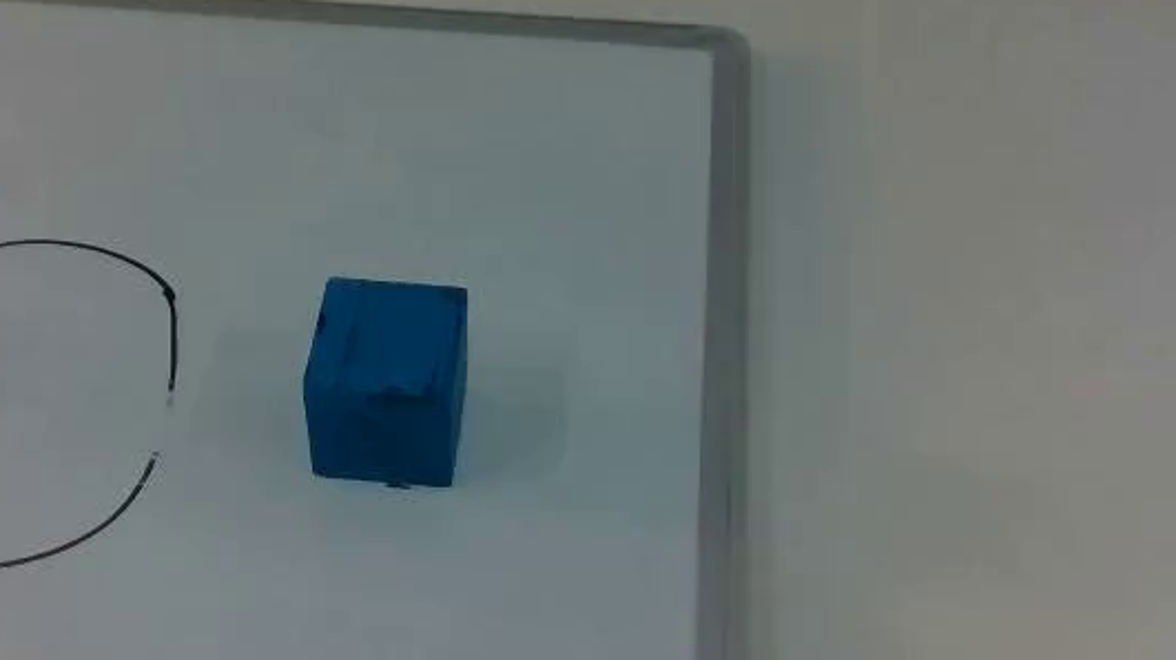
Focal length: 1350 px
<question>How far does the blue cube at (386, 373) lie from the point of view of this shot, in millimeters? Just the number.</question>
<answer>427</answer>
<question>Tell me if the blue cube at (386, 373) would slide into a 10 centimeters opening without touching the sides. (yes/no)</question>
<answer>yes</answer>
